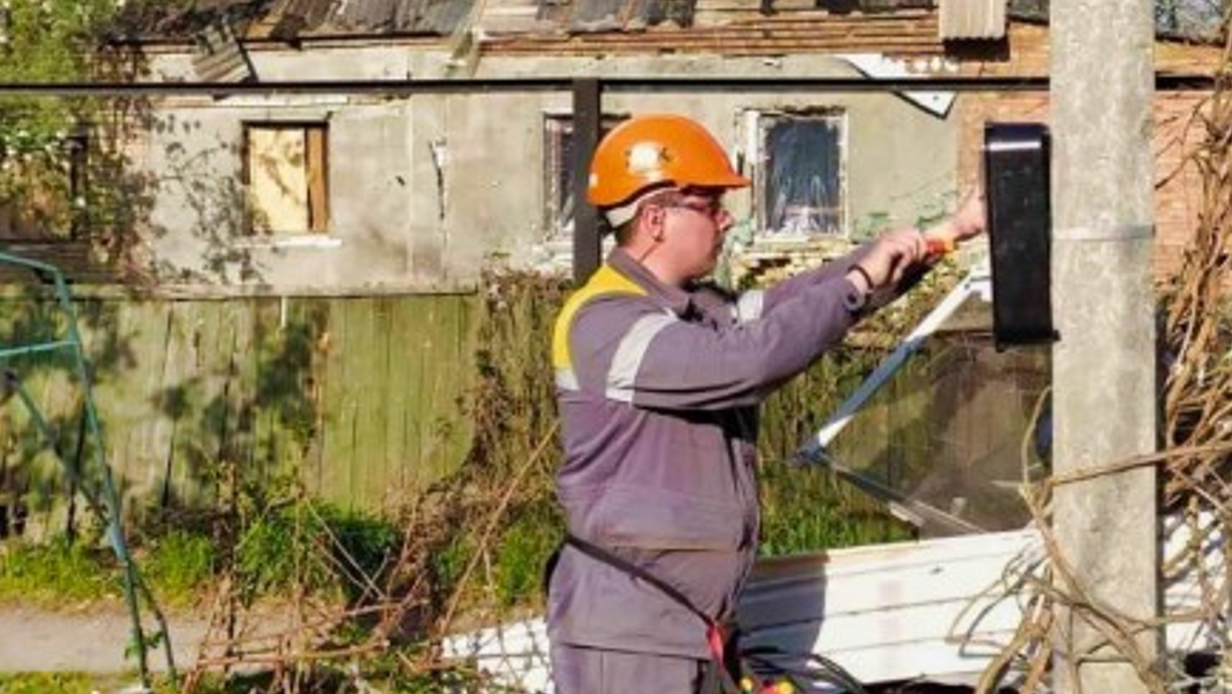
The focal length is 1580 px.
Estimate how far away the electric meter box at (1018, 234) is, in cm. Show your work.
Endpoints: (1015, 122), (1021, 346)
Real size ≈ 33.0 cm
Size in the image = √((1021 − 1015)² + (346 − 122)²) = 224 px
Depth = focal length × real size ÷ size in the image = 1580 × 33.0 ÷ 224 = 232.8 cm
